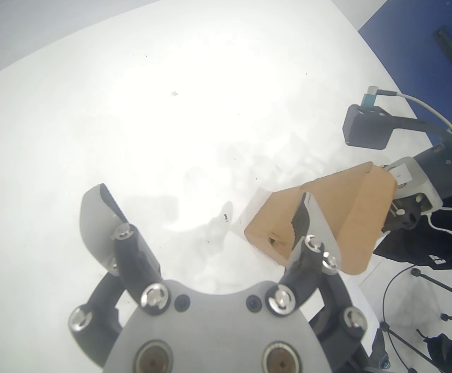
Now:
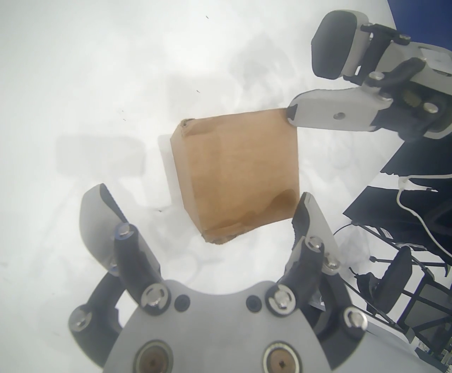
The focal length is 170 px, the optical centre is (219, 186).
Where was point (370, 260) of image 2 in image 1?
[441, 318]
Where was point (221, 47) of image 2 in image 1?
[247, 131]
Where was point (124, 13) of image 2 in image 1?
[189, 120]
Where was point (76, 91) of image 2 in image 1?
[162, 165]
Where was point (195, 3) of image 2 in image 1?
[230, 108]
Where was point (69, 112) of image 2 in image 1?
[157, 177]
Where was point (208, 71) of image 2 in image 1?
[240, 146]
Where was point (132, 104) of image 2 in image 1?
[193, 171]
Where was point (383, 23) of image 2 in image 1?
[380, 84]
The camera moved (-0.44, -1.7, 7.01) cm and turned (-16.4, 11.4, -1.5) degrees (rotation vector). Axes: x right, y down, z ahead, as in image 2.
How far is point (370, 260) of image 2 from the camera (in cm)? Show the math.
In image 1: (441, 318)
Lens distortion: too large to triangulate
Depth: about 167.1 cm
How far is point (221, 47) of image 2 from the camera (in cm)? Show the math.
In image 1: (247, 131)
Lens distortion: too large to triangulate
Depth: about 17.6 cm
